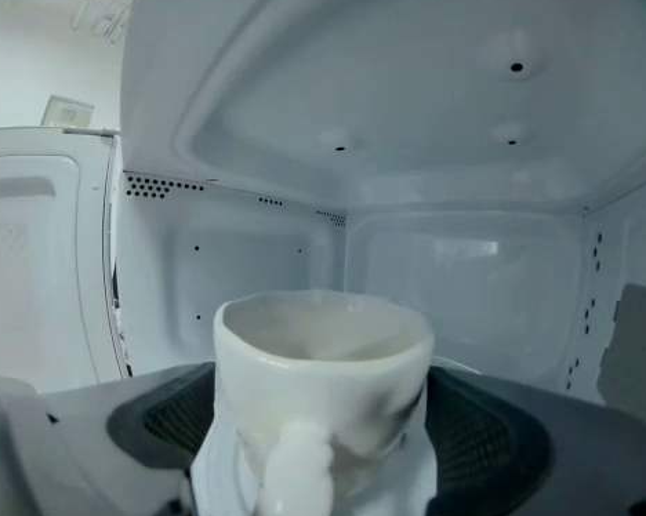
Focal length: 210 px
Query: Does pixel (196, 429) sit beyond the 11 centimeters mark from the camera?
Result: no
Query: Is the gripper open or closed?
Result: The gripper looks partly closed, with its jaws on either side of the cup.
Query: Guess how far pixel (452, 276) is from the lens. Report lengths in centimeters. Roughly is fine.
Result: 21
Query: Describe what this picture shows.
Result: A gripper with dark pads is around a white cup inside the pale interior of what looks like a microwave, with its door open on the left.
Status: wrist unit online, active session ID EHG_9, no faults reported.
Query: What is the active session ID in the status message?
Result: EHG_9
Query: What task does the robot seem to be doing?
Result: It seems to be putting a cup into a microwave or taking it out.
